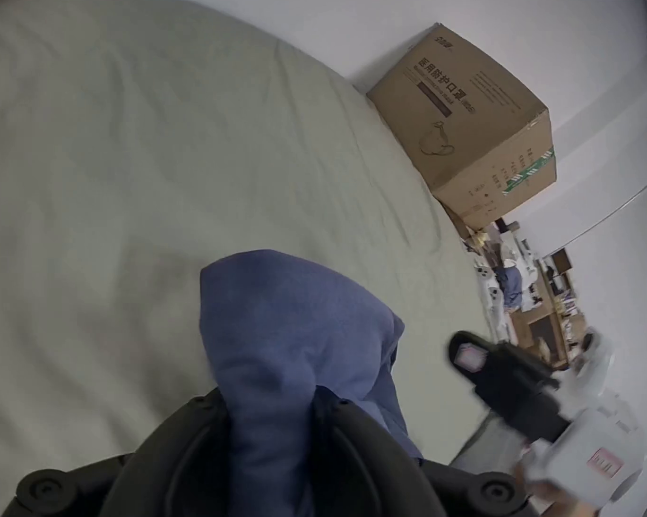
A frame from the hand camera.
Input: checking depth order, pixel (119,107) or pixel (282,40) nearer the camera?
Output: Of pixel (282,40) and pixel (119,107), the one nearer the lens is pixel (119,107).
Input: quick q: pixel (238,144) under 40 centimetres from the cam?
Output: Yes.
Input: Let me know the depth of pixel (182,329). Answer in centimetres.
Output: From where the picture was taken, pixel (182,329) is about 15.2 centimetres away.
Input: Okay, pixel (416,161) versus pixel (416,408): which one's closer to the camera?
Output: In this photo, of pixel (416,161) and pixel (416,408), the one closer to the camera is pixel (416,408).
